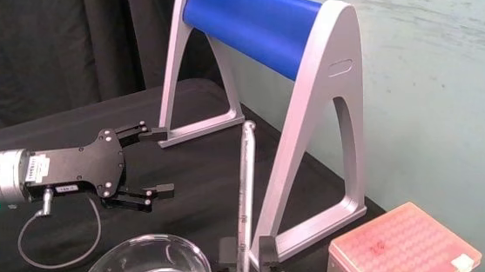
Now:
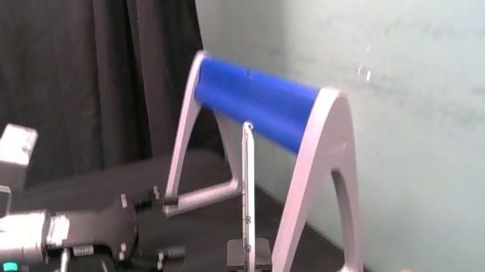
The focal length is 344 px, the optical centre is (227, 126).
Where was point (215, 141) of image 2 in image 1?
[213, 71]
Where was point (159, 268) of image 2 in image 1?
[148, 205]
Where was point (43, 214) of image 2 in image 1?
[19, 152]
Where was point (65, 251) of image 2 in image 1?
[48, 188]
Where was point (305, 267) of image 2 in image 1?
[303, 200]
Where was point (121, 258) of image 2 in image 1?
[106, 195]
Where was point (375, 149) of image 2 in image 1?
[383, 74]
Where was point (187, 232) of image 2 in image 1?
[182, 165]
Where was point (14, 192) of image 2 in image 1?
out of view
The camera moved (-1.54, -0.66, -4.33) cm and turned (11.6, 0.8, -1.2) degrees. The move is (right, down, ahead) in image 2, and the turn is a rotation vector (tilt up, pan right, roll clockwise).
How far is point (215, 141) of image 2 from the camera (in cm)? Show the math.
Match in image 1: (213, 71)
Lens distortion: small
Corrected for the turn = (213, 71) rotated by (-11.6, -0.8, 1.2) degrees = (209, 141)
Parallax in x = 209 − 215 = -6 px, too small to triangulate
Estimated depth ≈ 123.6 cm
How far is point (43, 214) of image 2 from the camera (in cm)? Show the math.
Match in image 1: (19, 152)
Lens distortion: small
Corrected for the turn = (19, 152) rotated by (-11.6, -0.8, 1.2) degrees = (3, 220)
Parallax in x = 3 − 43 = -40 px
Pixels from centre = 3 − 227 = -224 px
Depth = (focal length × move right − pixels from centre × move ahead) / parallax = (344 × (-1.54) − (-224) × (-4.33)) / (-40) = (-529.76 − 969.92) / (-40) = -1499.68 / (-40) = 37.5 cm
